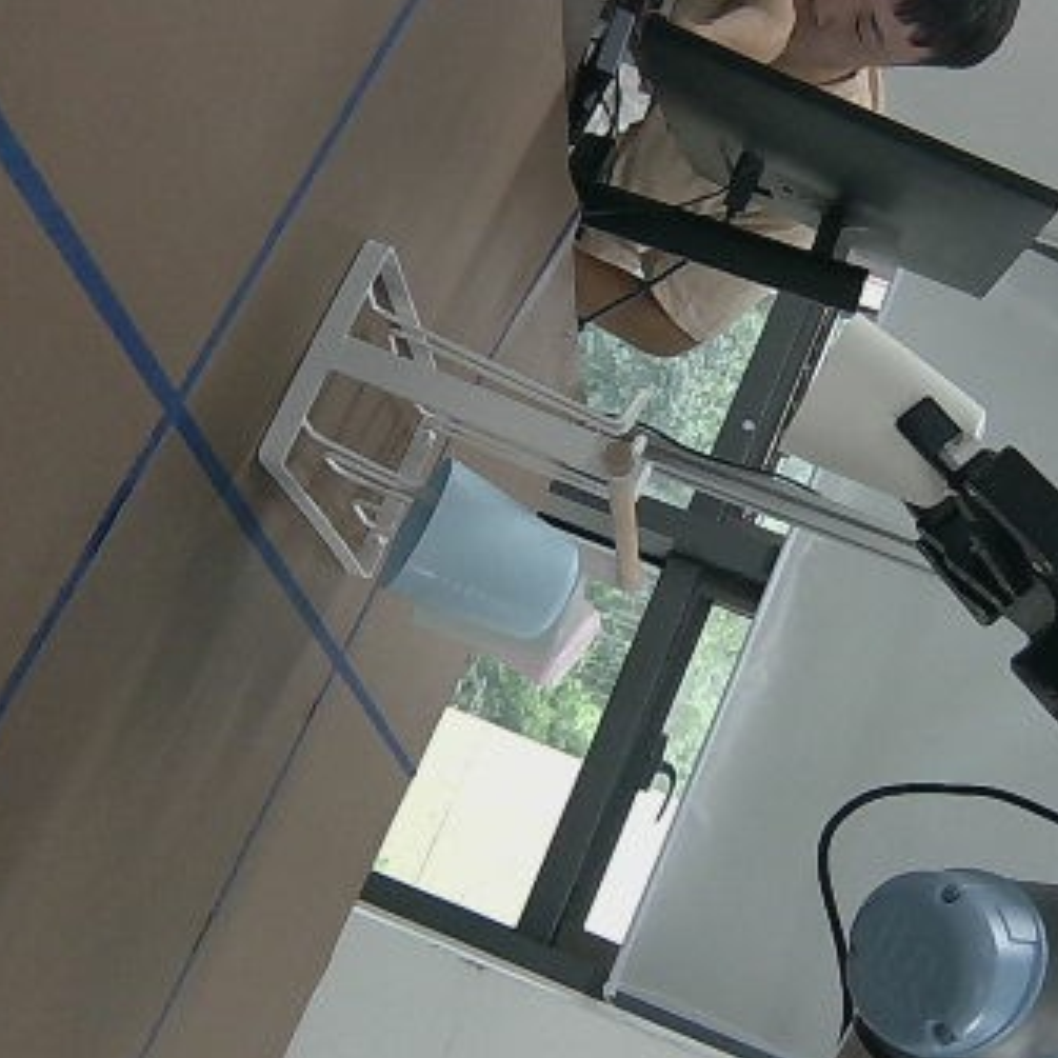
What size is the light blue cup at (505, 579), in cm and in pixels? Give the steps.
Real size ~ 9.0 cm
Edges: (408, 515), (558, 615)
Size in pixels = sqrt((558 - 408)**2 + (615 - 515)**2) = 180 px
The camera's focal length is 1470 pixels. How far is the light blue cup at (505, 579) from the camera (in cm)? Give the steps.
Distance = focal length * real size / size in pixels = 1470 * 9.0 / 180 = 73.5 cm
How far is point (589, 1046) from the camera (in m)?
2.31
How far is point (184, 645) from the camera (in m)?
0.72
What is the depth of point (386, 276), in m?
0.80
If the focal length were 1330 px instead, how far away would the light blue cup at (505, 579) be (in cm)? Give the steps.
Distance = focal length * real size / size in pixels = 1330 * 9.0 / 180 = 66.5 cm
